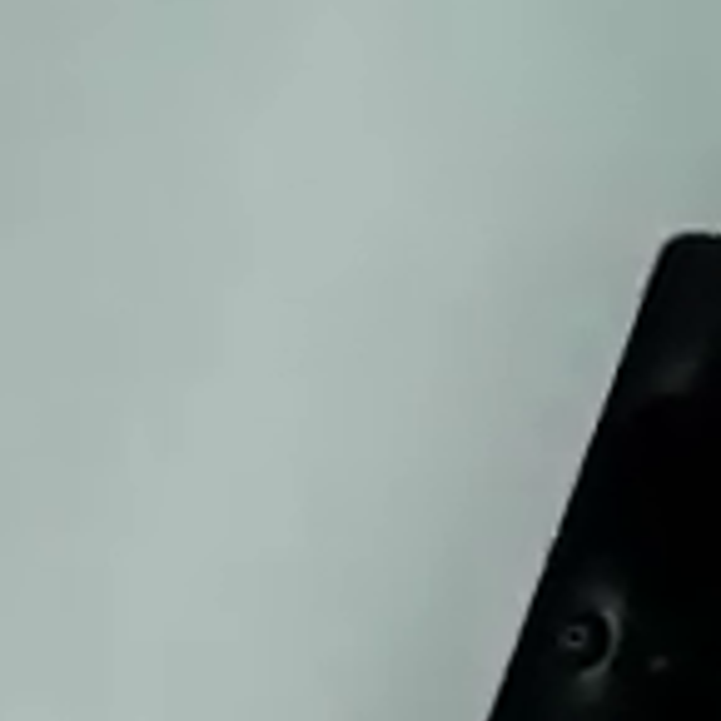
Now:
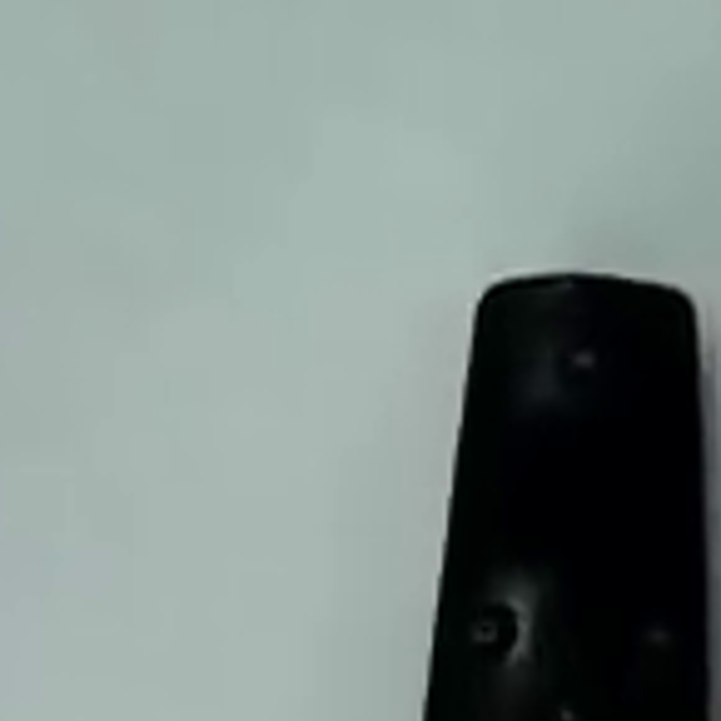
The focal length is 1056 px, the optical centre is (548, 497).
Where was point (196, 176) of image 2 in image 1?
out of view
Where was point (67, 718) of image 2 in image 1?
out of view
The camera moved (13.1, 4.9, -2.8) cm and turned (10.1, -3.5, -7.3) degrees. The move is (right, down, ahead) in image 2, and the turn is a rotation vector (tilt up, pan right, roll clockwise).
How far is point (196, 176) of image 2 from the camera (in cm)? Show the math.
Match in image 1: out of view, so can't triangulate
Depth by eye ≈ 20.7 cm
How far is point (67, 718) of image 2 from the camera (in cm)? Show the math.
Match in image 1: out of view, so can't triangulate
Depth by eye ≈ 14.1 cm
